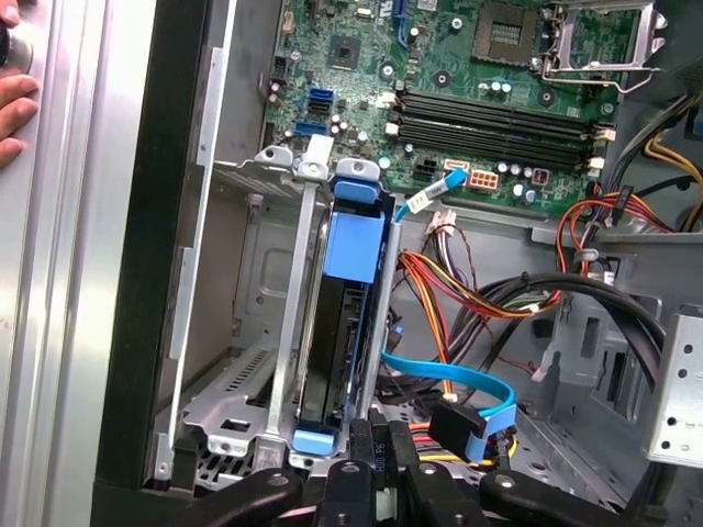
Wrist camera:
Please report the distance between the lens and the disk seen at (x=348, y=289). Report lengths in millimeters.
Estimated at 183 millimeters.
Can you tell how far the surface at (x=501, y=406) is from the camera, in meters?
0.153 meters, roughly.
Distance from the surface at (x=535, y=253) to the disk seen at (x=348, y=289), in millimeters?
I'd say 202 millimeters.
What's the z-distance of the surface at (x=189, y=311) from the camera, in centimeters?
17.1 centimeters, roughly.
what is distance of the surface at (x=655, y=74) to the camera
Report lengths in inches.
11.1 inches.
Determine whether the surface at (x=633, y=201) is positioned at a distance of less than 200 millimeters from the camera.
no
